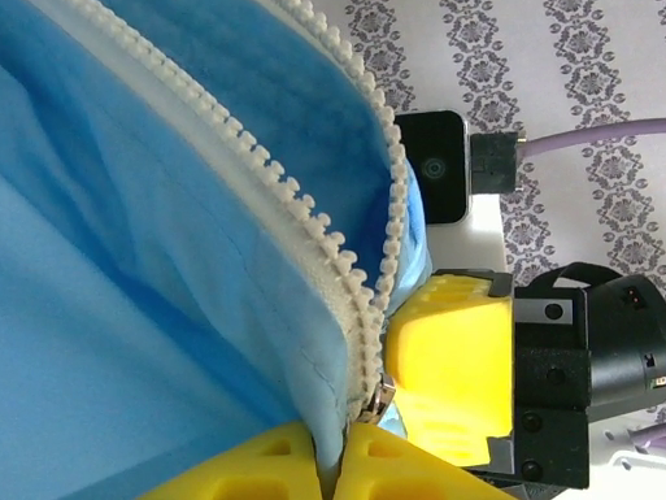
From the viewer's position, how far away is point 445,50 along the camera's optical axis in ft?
2.433

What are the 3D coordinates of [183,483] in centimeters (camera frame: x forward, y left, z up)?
(6.9, 2.1, -3.2)

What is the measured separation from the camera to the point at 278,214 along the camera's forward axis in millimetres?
76

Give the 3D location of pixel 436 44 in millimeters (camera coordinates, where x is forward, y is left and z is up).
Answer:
(744, -149, 294)

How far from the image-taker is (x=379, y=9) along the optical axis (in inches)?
30.02

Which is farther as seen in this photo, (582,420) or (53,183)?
(582,420)

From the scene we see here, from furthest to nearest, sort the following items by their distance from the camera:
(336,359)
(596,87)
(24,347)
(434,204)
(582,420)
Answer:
1. (596,87)
2. (434,204)
3. (582,420)
4. (24,347)
5. (336,359)

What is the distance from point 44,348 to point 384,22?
0.760 metres

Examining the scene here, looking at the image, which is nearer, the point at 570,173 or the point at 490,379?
the point at 490,379

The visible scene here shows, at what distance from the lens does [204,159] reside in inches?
3.10

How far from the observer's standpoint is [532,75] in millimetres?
716

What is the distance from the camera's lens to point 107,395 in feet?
0.335

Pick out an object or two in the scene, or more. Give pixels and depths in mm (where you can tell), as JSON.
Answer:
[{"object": "silvery slider", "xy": [374, 401], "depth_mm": 88}, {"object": "zipper", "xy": [307, 212]}]

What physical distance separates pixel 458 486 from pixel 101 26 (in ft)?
0.285

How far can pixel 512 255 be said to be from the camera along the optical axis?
0.718m

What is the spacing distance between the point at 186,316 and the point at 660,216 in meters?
0.742

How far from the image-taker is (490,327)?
0.397 ft

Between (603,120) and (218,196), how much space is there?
74.3cm
